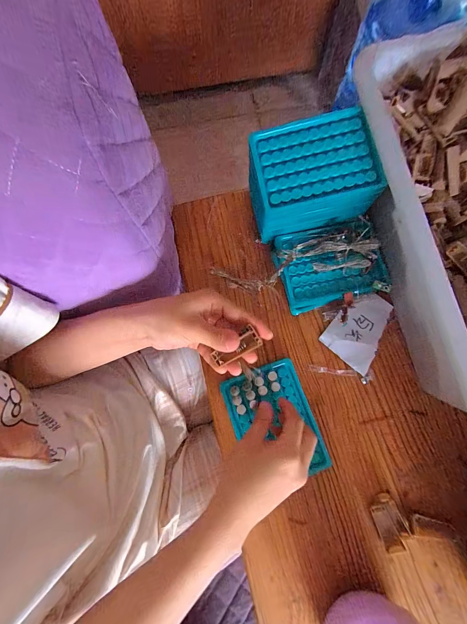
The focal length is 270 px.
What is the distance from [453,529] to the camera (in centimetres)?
29.5

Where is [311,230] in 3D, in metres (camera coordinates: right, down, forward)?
(0.102, -0.106, 0.346)

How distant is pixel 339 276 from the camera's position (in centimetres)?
34.0

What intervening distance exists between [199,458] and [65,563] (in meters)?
0.180

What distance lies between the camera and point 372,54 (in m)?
0.271

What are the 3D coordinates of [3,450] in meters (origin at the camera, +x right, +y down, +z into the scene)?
(-0.173, 0.104, 0.200)

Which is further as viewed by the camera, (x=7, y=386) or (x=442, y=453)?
(x=442, y=453)

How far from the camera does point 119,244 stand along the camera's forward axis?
8.44 inches

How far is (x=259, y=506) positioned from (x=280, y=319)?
209 millimetres

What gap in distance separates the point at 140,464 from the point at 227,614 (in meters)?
0.282

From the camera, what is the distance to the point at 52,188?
15.8 centimetres

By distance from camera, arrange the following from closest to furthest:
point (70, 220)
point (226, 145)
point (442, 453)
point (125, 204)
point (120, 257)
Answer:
point (70, 220)
point (125, 204)
point (120, 257)
point (442, 453)
point (226, 145)

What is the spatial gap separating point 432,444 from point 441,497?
5.4 cm

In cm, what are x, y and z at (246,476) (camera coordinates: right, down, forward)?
(1.2, 14.8, 24.0)

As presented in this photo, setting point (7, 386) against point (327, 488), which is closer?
point (7, 386)

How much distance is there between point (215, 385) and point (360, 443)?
19.4 cm

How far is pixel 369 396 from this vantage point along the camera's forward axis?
1.098ft

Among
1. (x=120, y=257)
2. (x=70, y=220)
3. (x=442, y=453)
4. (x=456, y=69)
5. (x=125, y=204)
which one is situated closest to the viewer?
(x=70, y=220)

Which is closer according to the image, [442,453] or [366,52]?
[366,52]

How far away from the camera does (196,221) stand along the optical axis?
1.257 feet

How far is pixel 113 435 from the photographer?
0.992 ft

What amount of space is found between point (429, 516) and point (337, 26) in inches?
48.80

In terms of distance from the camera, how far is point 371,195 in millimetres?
290
